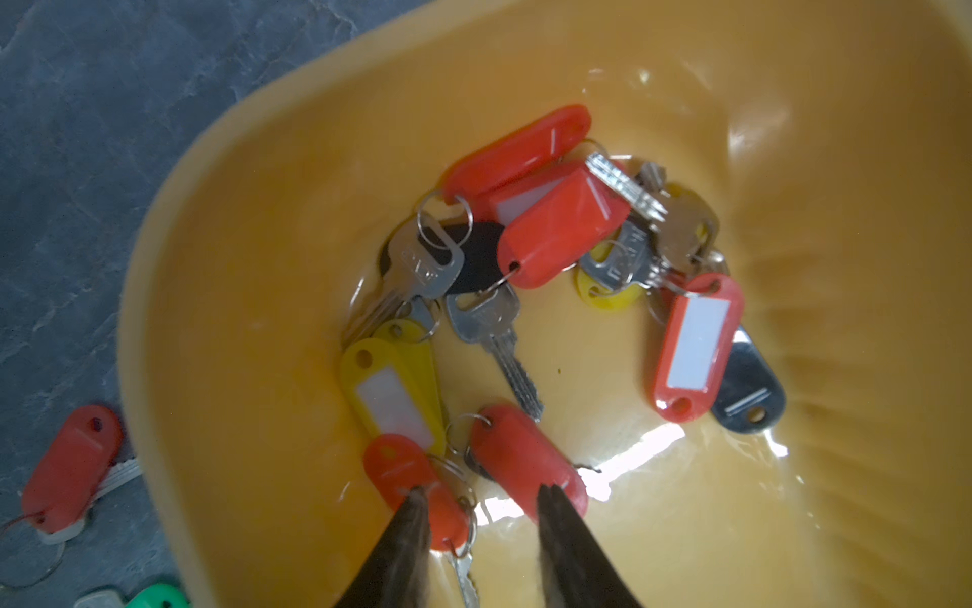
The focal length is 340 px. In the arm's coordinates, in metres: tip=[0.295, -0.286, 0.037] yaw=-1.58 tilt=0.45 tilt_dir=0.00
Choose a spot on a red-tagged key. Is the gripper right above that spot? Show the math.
Red-tagged key: at (514, 450)
Spot straight below the gripper: (483, 462)
Gap right in the picture ~ 0.010 m
Gap up in the picture ~ 0.005 m
Picture right, in the arm's axes = (cos(yaw), sin(yaw)) = (cos(-1.58), sin(-1.58)) = (-0.009, -1.000)
Picture up, in the arm's axes = (-sin(yaw), cos(yaw)) = (1.000, -0.009)
Move = gap right * picture right + gap up * picture up = 0.010 * (-0.009, -1.000) + 0.005 * (1.000, -0.009) = (0.005, -0.010) m
Goal = tip + move = (0.295, -0.286) + (0.005, -0.010) = (0.300, -0.296) m
Distance to move = sqrt(0.005**2 + (-0.010)**2) = 0.011 m
Lined up (within 0.02 m)? 0.011 < 0.02, so yes
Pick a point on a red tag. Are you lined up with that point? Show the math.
Red tag: at (400, 469)
Spot straight below the gripper: (483, 462)
Gap right in the picture ~ -0.028 m
Gap up in the picture ~ 0.000 m
Picture right, in the arm's axes = (cos(yaw), sin(yaw)) = (cos(-1.58), sin(-1.58)) = (-0.009, -1.000)
Picture up, in the arm's axes = (-sin(yaw), cos(yaw)) = (1.000, -0.009)
Move = gap right * picture right + gap up * picture up = -0.028 * (-0.009, -1.000) + 0.000 * (1.000, -0.009) = (0.000, 0.028) m
Goal = tip + move = (0.295, -0.286) + (0.000, 0.028) = (0.295, -0.258) m
Distance to move = sqrt(0.000**2 + 0.028**2) = 0.028 m
Lined up (within 0.02 m)? 0.028 >= 0.02, so no
